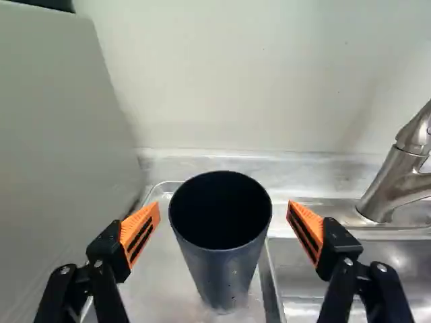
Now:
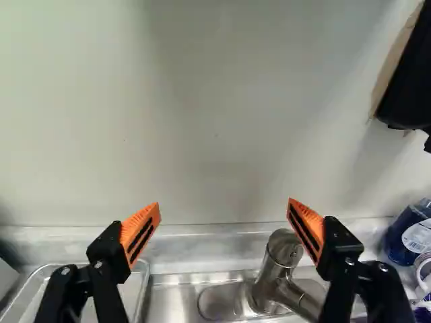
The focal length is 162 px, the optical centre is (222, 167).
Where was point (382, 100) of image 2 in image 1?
out of view
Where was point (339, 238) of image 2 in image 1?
on the gripper
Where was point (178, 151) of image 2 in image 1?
[306, 62]
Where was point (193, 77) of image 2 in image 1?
out of view
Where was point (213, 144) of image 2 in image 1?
[341, 53]
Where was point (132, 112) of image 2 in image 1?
[280, 18]
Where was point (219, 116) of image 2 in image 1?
[354, 23]
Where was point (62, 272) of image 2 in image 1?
on the gripper
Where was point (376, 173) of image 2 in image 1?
out of view
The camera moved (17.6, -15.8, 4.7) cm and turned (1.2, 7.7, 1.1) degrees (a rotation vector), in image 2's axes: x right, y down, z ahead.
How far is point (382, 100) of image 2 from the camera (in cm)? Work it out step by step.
In image 1: out of view, so can't triangulate
Estimated depth ~ 24.0 cm
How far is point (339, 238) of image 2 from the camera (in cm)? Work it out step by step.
In image 1: it moves with the camera, so can't triangulate
Estimated depth ~ 10.8 cm
